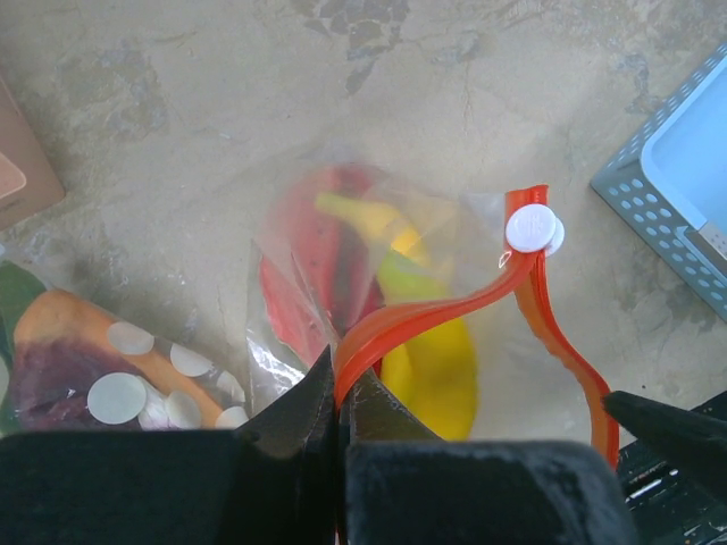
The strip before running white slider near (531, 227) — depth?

Roughly 133 millimeters.

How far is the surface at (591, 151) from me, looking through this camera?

Roughly 369 millimeters.

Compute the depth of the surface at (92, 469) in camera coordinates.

Roughly 31 millimeters.

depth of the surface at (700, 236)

Roughly 286 millimeters.

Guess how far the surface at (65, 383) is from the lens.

Roughly 255 millimeters.

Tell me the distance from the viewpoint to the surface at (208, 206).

Roughly 354 millimeters.

